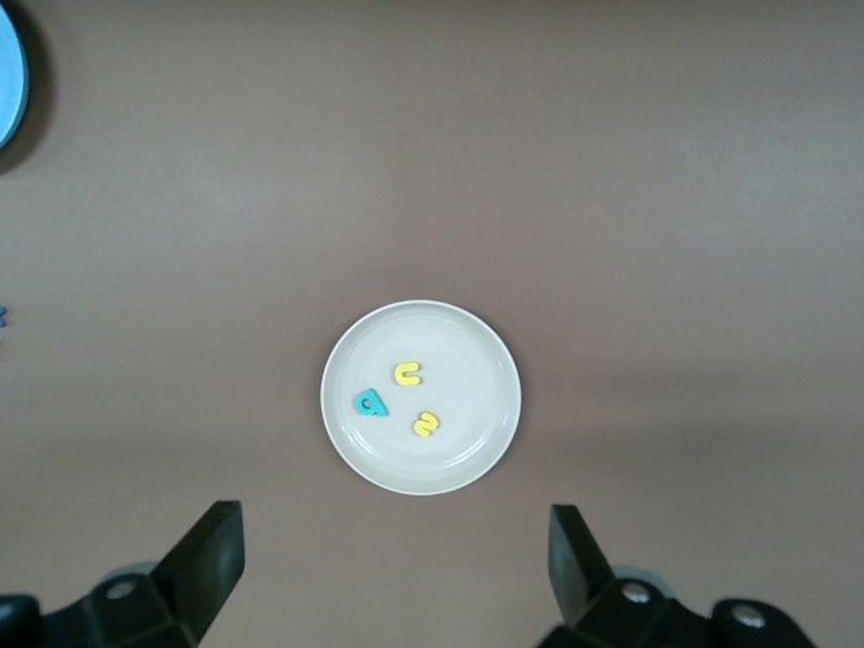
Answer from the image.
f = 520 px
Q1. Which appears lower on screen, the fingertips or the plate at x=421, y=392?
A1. the fingertips

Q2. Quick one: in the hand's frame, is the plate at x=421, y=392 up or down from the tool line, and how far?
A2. down: 2.0 inches

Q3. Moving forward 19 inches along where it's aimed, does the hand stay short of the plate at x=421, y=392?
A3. no

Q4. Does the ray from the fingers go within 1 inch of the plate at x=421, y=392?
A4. no

